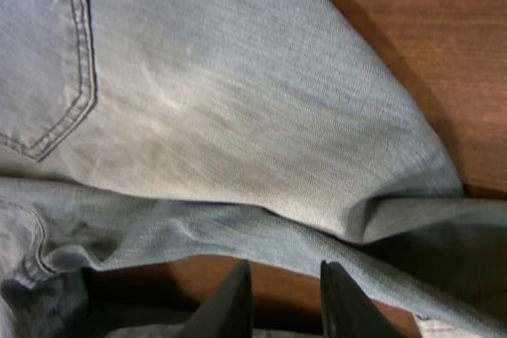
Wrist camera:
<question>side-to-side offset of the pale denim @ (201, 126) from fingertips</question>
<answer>Left 51 mm</answer>
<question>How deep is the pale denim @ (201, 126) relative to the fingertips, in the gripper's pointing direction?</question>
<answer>98 mm</answer>
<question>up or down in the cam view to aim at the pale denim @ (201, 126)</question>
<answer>Up</answer>
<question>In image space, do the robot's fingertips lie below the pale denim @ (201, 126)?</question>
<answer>Yes</answer>
